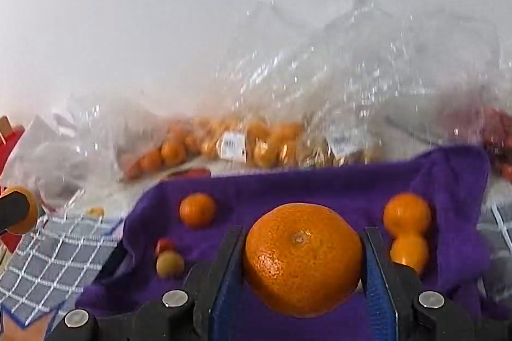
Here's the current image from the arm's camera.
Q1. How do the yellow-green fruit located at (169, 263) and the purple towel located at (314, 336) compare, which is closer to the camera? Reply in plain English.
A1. Of the yellow-green fruit located at (169, 263) and the purple towel located at (314, 336), the camera is closer to the purple towel.

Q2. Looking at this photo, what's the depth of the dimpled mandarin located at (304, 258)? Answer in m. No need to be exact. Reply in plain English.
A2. In this image, the depth of the dimpled mandarin located at (304, 258) is roughly 0.10 m.

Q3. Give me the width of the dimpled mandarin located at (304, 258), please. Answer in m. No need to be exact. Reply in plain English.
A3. The dimpled mandarin located at (304, 258) is approximately 0.04 m in width.

